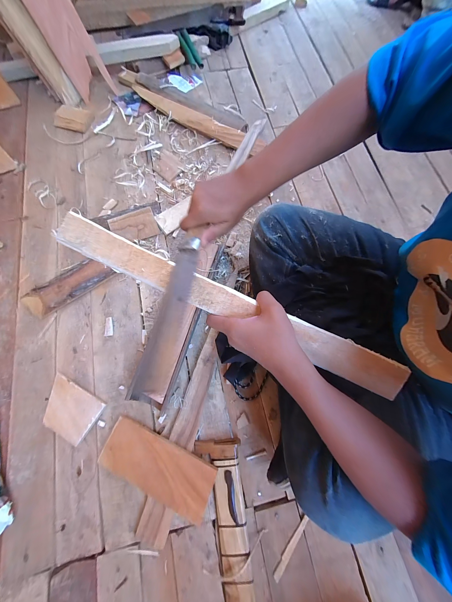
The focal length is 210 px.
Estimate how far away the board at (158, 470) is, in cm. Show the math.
Edge pixels: (107, 439), (208, 500)
Physical size ~ 23.8 cm
Apparent size = sqrt((208 - 107)**2 + (500 - 439)**2) = 118 px
Depth = focal length * physical size / apparent size = 210 * 23.8 / 118 = 42.4 cm
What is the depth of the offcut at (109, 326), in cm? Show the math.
Edge pixels: (110, 316), (108, 336)
Physical size ~ 5.1 cm
Apparent size = sqrt((110 - 108)**2 + (336 - 316)**2) = 20 px
Depth = focal length * physical size / apparent size = 210 * 5.1 / 20 = 53.5 cm
